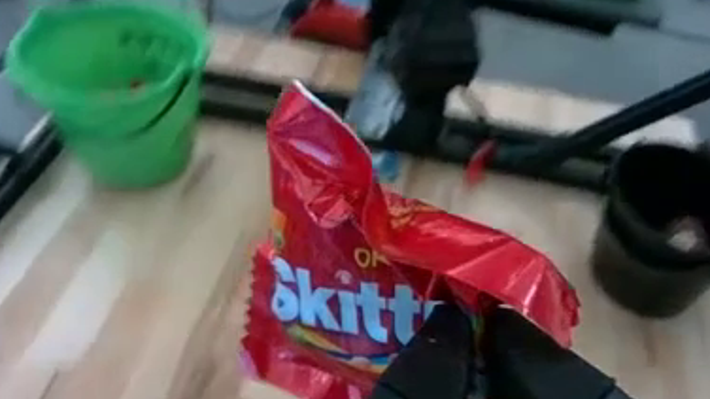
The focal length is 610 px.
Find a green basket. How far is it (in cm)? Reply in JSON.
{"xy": [104, 57], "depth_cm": 61.9}
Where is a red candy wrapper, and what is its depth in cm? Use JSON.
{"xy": [369, 256], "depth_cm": 11.1}
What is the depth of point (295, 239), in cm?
11.8
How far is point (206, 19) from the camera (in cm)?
118.5
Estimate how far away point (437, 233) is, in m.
0.11
